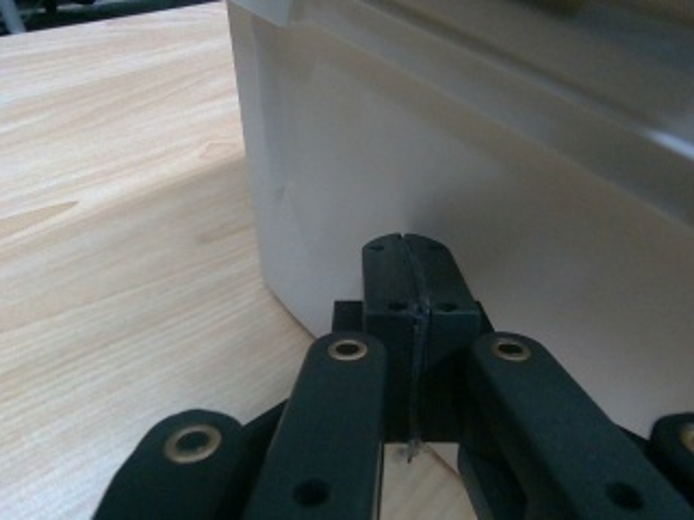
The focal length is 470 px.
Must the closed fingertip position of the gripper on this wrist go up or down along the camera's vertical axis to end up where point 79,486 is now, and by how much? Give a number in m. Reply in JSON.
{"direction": "down", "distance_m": 0.059}

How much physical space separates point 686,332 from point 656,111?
3.6cm

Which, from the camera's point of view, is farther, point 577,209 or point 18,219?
point 18,219

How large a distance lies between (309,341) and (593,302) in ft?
0.379

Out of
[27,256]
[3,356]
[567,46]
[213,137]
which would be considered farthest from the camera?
[213,137]

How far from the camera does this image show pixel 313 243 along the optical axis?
15.5cm

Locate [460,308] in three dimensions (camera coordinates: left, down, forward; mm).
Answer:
(-19, 8, 79)

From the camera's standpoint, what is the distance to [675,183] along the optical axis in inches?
2.46

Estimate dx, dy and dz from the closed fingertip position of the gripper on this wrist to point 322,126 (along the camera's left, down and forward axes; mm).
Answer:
(18, -40, 1)

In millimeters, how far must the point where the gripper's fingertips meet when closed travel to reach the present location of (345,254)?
32

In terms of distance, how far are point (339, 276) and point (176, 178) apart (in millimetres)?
129

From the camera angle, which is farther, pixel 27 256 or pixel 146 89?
pixel 146 89

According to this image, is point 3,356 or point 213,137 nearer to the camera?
point 3,356

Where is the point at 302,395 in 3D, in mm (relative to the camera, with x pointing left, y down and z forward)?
(6, 18, 63)

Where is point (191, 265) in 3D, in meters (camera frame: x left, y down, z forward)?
(0.066, 0.002, 0.201)

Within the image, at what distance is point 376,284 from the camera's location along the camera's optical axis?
0.287ft

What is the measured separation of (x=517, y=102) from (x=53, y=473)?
160mm

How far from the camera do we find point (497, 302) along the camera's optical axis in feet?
0.319

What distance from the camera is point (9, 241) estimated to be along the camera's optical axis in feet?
0.665

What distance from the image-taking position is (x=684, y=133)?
5.9 cm

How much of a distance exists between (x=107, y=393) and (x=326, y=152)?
11.2cm

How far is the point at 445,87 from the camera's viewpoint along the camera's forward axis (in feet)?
0.266

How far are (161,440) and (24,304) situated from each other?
15.9 centimetres

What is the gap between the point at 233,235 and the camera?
0.215 m

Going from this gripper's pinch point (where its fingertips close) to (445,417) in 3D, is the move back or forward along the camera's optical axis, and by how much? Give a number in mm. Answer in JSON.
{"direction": "back", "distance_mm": 30}

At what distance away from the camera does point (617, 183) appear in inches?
2.68

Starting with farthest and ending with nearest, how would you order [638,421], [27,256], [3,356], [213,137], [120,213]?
[213,137], [120,213], [27,256], [3,356], [638,421]
